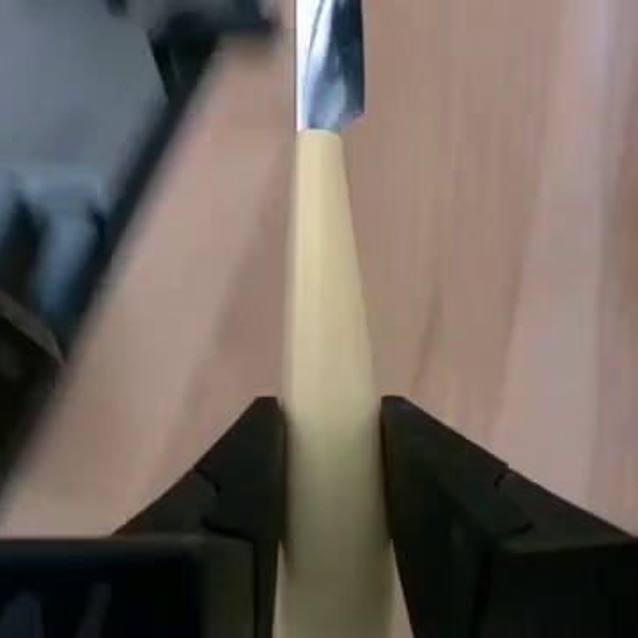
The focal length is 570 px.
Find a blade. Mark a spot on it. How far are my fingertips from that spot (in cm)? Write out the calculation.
Where the fingertips would meet: at (326, 422), depth ≈ 10.9 cm
Blade: at (325, 52), depth ≈ 13.1 cm
Ahead = object depth - fingertip depth = 13.1 - 10.9 = 2.2 cm
Right of the fingertips ≈ 0.2 cm
Down from the fingertips ≈ -8.1 cm
Distance = √(ahead² + right² + down²) = √(2.2² + 0.2² + (-8.1)²) = 8.4 cm
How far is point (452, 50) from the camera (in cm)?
23.6
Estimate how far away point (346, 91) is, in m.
0.129
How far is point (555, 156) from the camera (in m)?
0.205
